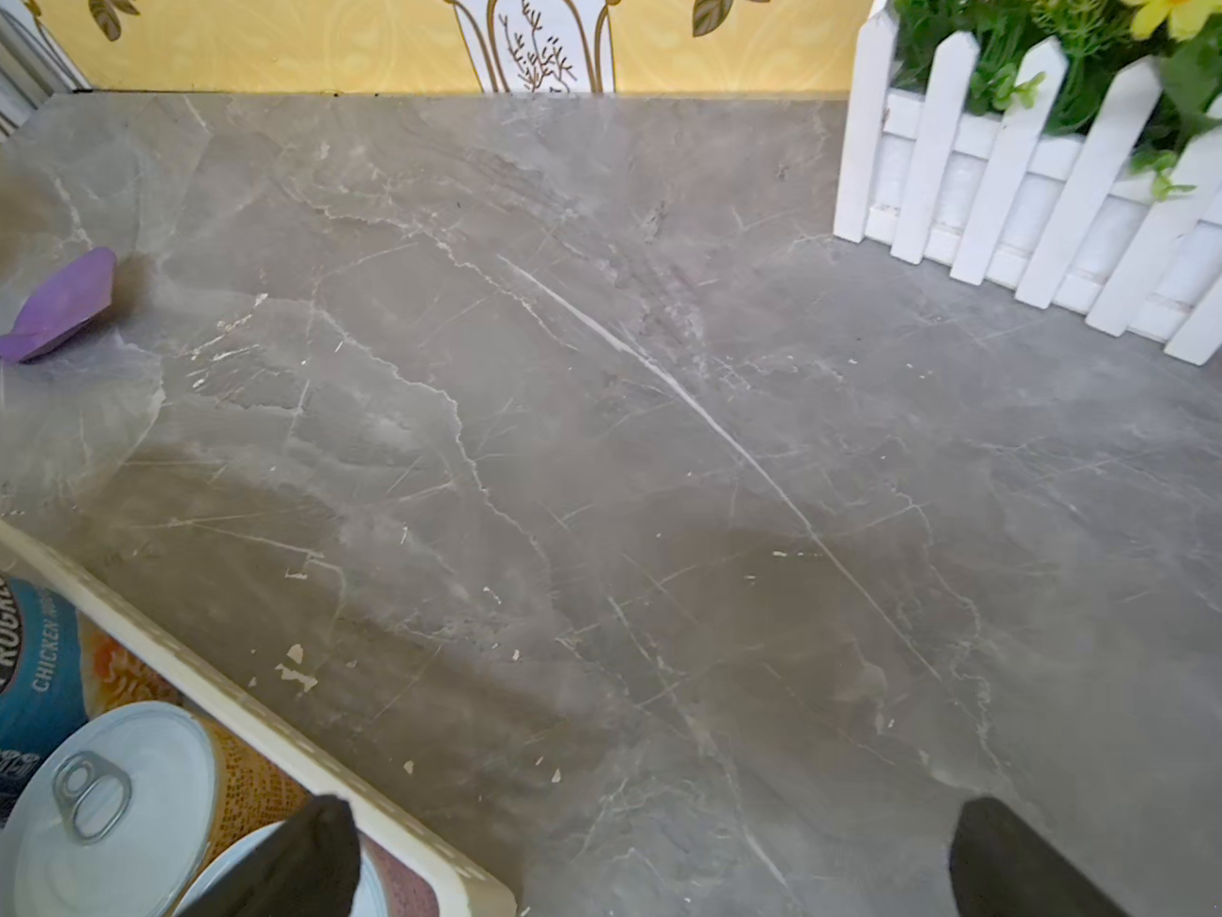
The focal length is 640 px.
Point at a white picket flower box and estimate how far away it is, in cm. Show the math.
Location: (1016, 205)
Opposite edges: (1085, 314), (1137, 63)
Span in pixels = sqrt((1137 - 1085)^2 + (314 - 63)^2) = 256 px
Physical span ≈ 11.9 cm
Depth = focal length * physical span / span in pixels = 640 * 11.9 / 256 = 29.8 cm
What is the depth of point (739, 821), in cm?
24.9
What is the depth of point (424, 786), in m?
0.269
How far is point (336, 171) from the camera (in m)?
0.500
